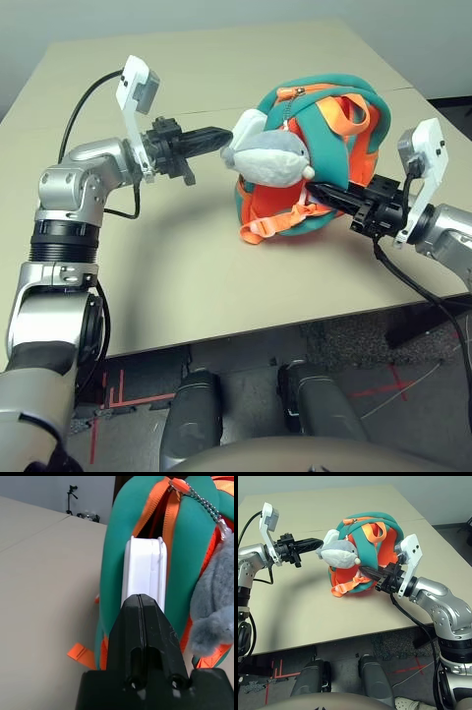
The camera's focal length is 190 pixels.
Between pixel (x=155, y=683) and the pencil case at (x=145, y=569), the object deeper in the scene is the pencil case at (x=145, y=569).
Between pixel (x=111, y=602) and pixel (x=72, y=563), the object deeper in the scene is pixel (x=72, y=563).
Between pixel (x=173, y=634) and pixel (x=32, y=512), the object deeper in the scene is pixel (x=32, y=512).
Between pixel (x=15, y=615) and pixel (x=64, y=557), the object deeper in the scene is pixel (x=64, y=557).
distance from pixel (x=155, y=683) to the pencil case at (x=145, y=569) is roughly 80 mm
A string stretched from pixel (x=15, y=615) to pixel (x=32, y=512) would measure 538 mm.
